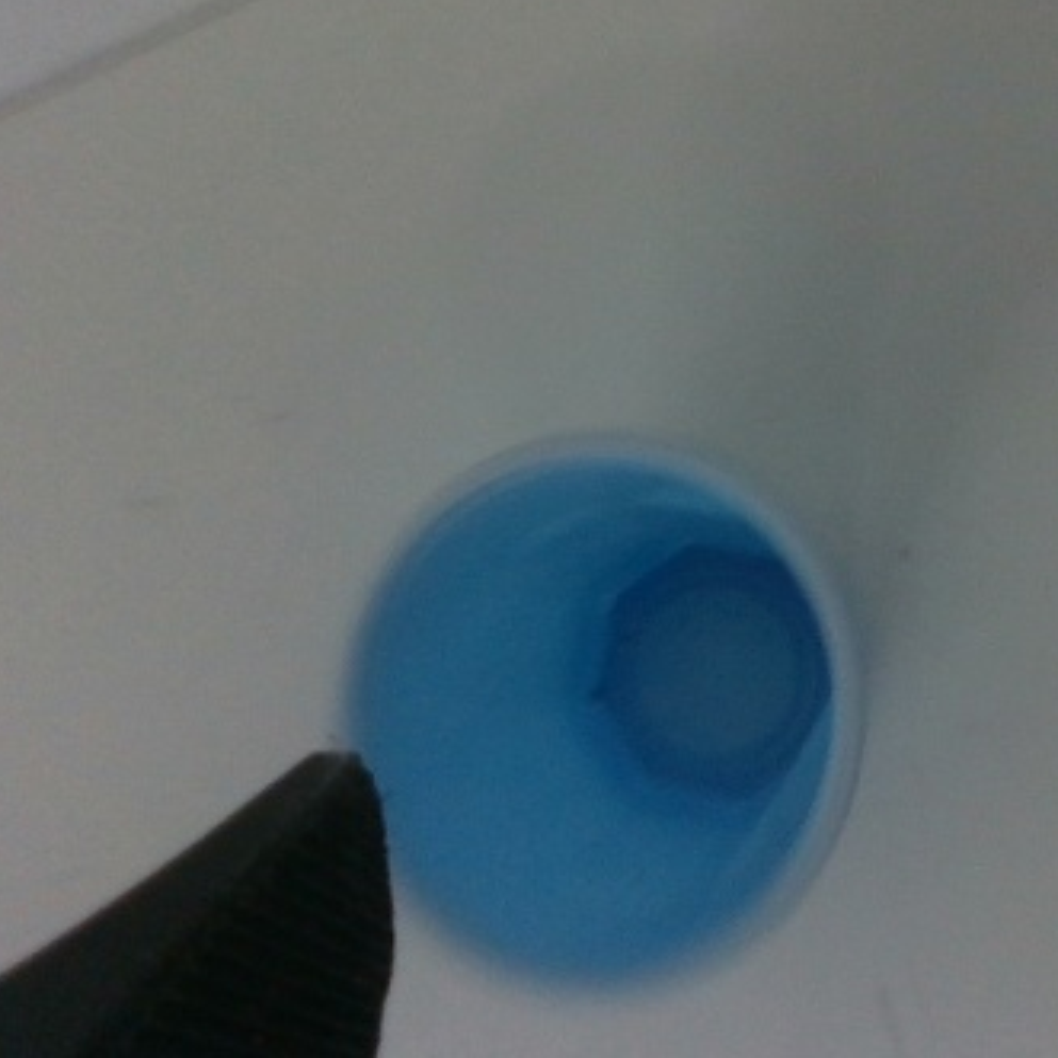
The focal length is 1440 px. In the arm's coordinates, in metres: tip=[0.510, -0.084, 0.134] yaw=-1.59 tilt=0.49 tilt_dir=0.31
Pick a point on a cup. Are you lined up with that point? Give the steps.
Cup: pixel (602, 711)
Where the gripper would land: (911, 764)
Offset right in the picture ~ -0.054 m
Offset up in the picture ~ 0.009 m
Picture right, in the arm's axes = (cos(yaw), sin(yaw)) = (cos(-1.59), sin(-1.59)) = (-0.019, -1.000)
Picture up, in the arm's axes = (-sin(yaw), cos(yaw)) = (1.000, -0.019)
Move = offset right * picture right + offset up * picture up = -0.054 * (-0.019, -1.000) + 0.009 * (1.000, -0.019) = (0.010, 0.054) m
Goal = tip + move = (0.510, -0.084) + (0.010, 0.054) = (0.520, -0.030) m
Length of the move = sqrt(0.010**2 + 0.054**2) = 0.055 m
Lined up (within 0.02 m)? 0.055 >= 0.02, so no
